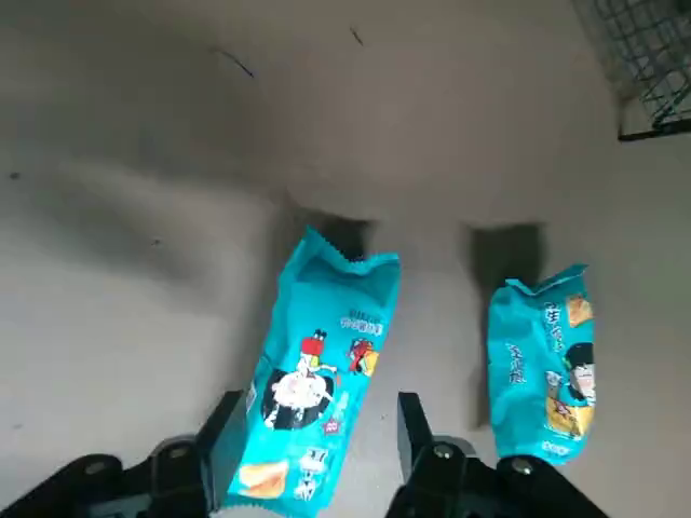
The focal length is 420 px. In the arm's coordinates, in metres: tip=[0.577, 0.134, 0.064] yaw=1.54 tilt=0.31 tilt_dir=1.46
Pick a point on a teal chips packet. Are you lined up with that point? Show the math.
Teal chips packet: at (319, 379)
Going straight down, the gripper lands at: (316, 393)
Offset right in the image ≈ 0.001 m
Offset up in the image ≈ 0.005 m
Image right, in the arm's axes = (cos(yaw), sin(yaw)) = (cos(1.54), sin(1.54)) = (0.031, 1.000)
Image up, in the arm's axes = (-sin(yaw), cos(yaw)) = (-1.000, 0.031)
Move = offset right * image right + offset up * image up = 0.001 * (0.031, 1.000) + 0.005 * (-1.000, 0.031) = (-0.005, 0.001) m
New position = tip + move = (0.577, 0.134) + (-0.005, 0.001) = (0.572, 0.135) m
Length of the move = sqrt((-0.005)^2 + 0.001^2) = 0.005 m
Lined up (within 0.02 m)? 0.005 < 0.02, so yes
